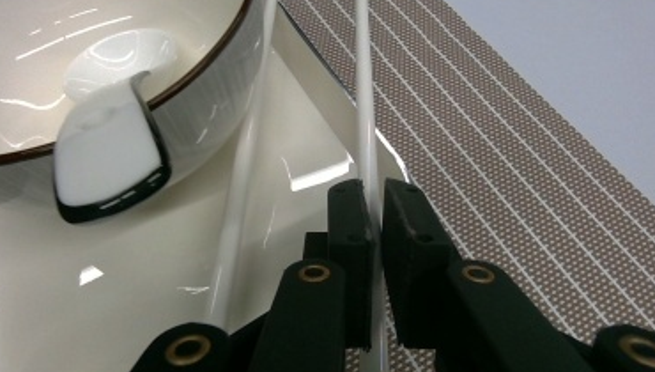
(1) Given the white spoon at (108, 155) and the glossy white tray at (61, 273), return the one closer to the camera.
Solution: The white spoon
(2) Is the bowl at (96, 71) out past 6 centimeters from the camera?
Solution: Yes
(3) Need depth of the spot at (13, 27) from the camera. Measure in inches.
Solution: 5.4 inches
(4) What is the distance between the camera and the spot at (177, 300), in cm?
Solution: 13.0 centimeters
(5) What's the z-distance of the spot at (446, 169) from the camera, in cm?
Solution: 15.4 centimeters
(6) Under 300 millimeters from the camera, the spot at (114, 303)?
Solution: Yes
